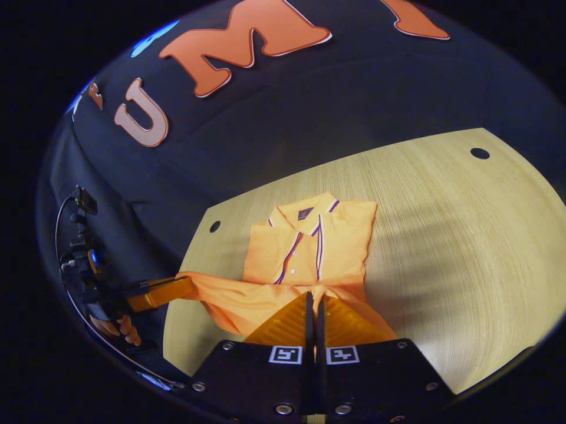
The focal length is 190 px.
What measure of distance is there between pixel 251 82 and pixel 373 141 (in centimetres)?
36.5

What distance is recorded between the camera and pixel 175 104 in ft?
1.28

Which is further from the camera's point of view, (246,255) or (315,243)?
(246,255)

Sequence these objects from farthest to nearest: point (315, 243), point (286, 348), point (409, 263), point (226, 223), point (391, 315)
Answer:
point (226, 223) → point (315, 243) → point (409, 263) → point (391, 315) → point (286, 348)

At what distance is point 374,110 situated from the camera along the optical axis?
35.9 centimetres

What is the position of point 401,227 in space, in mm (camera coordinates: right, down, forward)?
(195, 28, 270)

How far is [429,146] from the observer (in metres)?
0.35

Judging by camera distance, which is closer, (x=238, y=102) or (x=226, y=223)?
(x=238, y=102)

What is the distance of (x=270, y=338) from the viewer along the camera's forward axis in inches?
3.14

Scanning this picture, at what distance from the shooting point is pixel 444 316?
0.436ft

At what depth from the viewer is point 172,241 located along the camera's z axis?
0.79 m

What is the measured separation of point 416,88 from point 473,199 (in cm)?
31.7

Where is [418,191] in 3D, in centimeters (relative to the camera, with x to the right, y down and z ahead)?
(26.1, -4.8, 29.6)

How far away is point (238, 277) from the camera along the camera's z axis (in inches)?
15.73

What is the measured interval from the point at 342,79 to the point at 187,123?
438 mm

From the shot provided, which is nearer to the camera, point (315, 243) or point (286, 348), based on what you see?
point (286, 348)

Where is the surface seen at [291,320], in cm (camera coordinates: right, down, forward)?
(0.3, 7.5, 9.8)

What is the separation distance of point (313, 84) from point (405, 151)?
301 mm

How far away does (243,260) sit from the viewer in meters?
0.43

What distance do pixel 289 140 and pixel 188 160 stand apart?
362 millimetres

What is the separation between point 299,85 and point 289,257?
42.7 centimetres

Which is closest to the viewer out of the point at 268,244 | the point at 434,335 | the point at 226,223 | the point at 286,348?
the point at 286,348

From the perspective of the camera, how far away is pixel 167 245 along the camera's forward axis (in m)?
0.78
